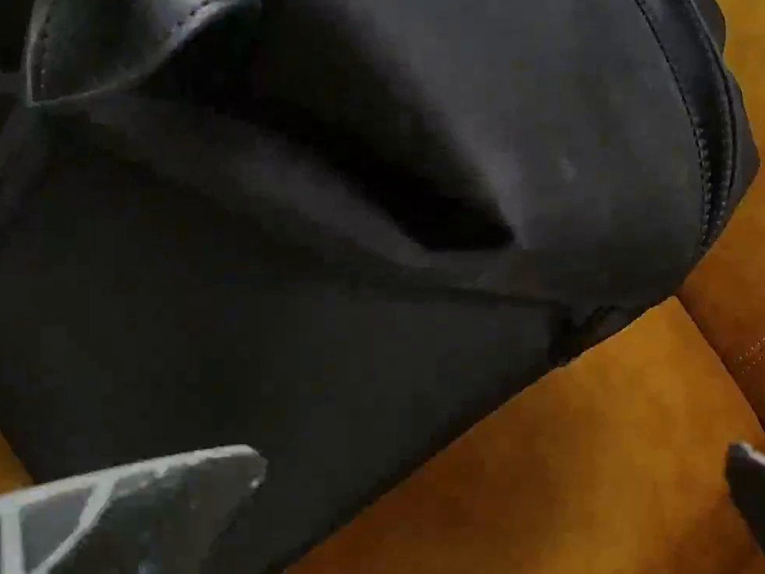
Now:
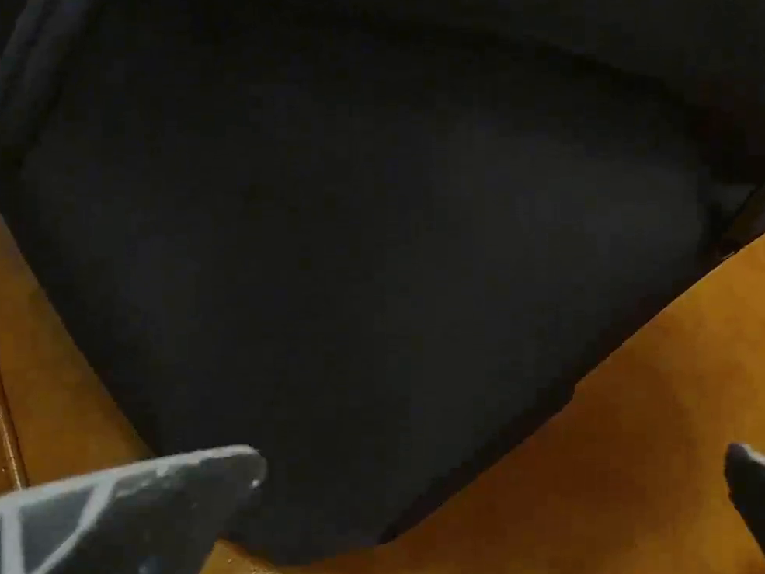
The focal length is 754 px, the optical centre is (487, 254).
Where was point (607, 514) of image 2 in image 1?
[461, 553]
